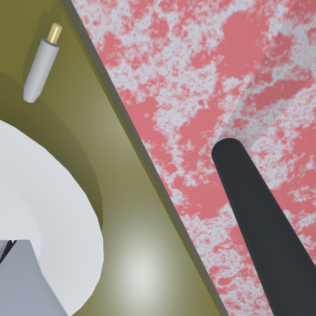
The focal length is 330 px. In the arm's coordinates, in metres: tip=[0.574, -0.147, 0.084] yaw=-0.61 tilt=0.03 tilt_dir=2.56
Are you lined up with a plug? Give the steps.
Plug: pixel (42, 64)
Where the gripper would land: (65, 136)
Offset right in the image ≈ -0.006 m
Offset up in the image ≈ 0.051 m
Image right, in the arm's axes = (cos(yaw), sin(yaw)) = (cos(-0.61), sin(-0.61)) = (0.820, -0.573)
Image up, in the arm's axes = (-sin(yaw), cos(yaw)) = (0.573, 0.820)
Move = offset right × image right + offset up × image up = -0.006 × (0.820, -0.573) + 0.051 × (0.573, 0.820) = (0.024, 0.045) m
New position = tip + move = (0.574, -0.147) + (0.024, 0.045) = (0.598, -0.102) m
Length of the move = √(0.024² + 0.045²) = 0.051 m
Lined up (within 0.02 m)? 0.051 ≥ 0.02, so no
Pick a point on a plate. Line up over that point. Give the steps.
Plate: pixel (5, 199)
Where the gripper would land: (65, 136)
Offset right in the image ≈ -0.049 m
Offset up in the image ≈ -0.051 m
Image right, in the arm's axes = (cos(yaw), sin(yaw)) = (cos(-0.61), sin(-0.61)) = (0.820, -0.573)
Image up, in the arm's axes = (-sin(yaw), cos(yaw)) = (0.573, 0.820)
Move = offset right × image right + offset up × image up = -0.049 × (0.820, -0.573) + (-0.051) × (0.573, 0.820) = (-0.069, -0.014) m
New position = tip + move = (0.574, -0.147) + (-0.069, -0.014) = (0.505, -0.161) m
Length of the move = √((-0.069)² + (-0.014)²) = 0.070 m
Lined up to begin with (within 0.02 m)? 0.070 ≥ 0.02, so no
